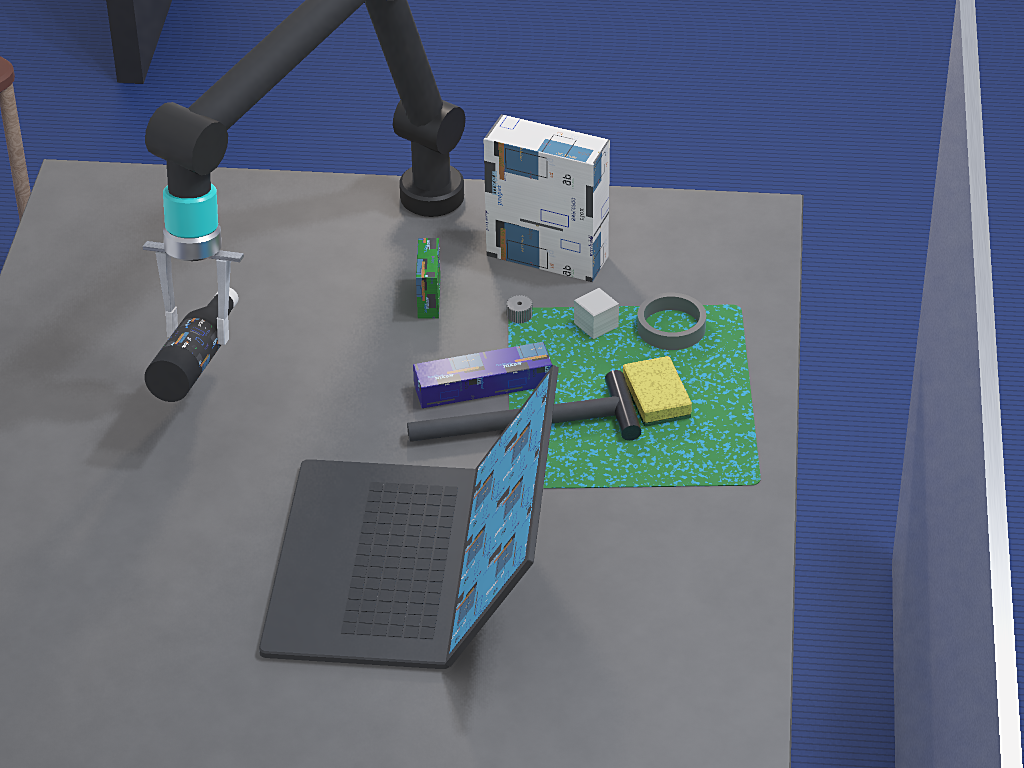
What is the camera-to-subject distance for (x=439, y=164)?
12.409ft

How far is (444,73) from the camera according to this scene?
5.38 metres

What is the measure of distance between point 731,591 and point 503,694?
0.32m

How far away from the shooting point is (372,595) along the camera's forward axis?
3240mm

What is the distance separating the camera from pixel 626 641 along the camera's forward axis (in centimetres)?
319.5

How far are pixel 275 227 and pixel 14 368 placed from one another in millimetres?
447

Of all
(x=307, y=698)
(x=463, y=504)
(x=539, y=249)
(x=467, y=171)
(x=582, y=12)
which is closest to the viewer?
(x=307, y=698)

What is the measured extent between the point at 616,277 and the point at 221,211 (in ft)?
1.92

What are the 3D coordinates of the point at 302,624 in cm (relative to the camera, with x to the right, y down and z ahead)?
(-25.1, 28.9, 320.7)

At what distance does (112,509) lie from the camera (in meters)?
3.38

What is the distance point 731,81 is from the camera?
5348 mm

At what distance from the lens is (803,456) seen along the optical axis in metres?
4.52

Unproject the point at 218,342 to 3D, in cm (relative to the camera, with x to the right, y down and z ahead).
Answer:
(-38.0, -5.4, 345.9)

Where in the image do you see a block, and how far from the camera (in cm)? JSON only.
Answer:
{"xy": [596, 313], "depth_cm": 358.4}

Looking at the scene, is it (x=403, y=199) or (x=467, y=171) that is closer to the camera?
(x=403, y=199)

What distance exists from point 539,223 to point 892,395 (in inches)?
46.08

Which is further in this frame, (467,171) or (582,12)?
(582,12)

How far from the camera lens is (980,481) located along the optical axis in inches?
115.17
